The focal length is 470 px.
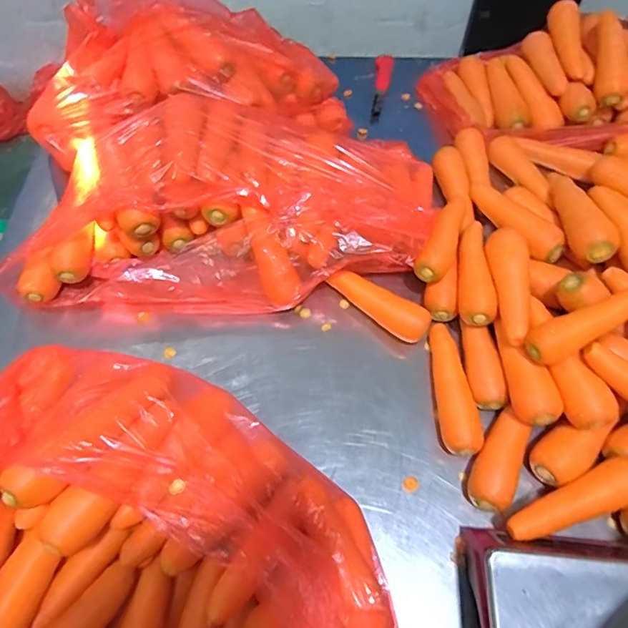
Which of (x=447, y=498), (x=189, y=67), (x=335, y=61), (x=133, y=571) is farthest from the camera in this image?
(x=335, y=61)

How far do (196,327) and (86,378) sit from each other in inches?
7.65

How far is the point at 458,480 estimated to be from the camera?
592 millimetres

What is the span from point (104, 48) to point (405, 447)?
31.38 inches

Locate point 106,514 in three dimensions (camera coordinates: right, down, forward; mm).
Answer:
(-199, 192, 447)

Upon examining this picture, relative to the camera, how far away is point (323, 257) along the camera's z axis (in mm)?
667

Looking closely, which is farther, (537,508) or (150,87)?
(150,87)

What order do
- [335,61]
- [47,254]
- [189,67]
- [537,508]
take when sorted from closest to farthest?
[537,508] → [47,254] → [189,67] → [335,61]

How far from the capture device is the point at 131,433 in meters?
0.492

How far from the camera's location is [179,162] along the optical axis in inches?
24.87

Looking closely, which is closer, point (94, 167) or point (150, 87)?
point (94, 167)

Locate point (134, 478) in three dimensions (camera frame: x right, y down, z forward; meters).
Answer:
(-0.178, 0.164, 0.465)

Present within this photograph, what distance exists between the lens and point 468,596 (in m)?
0.515

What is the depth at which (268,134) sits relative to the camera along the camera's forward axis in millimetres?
756

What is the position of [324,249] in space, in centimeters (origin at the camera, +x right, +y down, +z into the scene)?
(1.5, -9.0, 65.9)

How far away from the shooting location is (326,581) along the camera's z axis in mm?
407

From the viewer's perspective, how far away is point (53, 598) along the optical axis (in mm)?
463

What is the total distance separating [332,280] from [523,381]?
0.299 meters

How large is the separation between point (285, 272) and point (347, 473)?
28.3cm

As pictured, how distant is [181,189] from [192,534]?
42.8 centimetres

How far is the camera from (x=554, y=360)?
0.561 metres

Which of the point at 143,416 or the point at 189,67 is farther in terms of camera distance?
the point at 189,67

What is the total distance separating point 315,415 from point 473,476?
0.686 ft
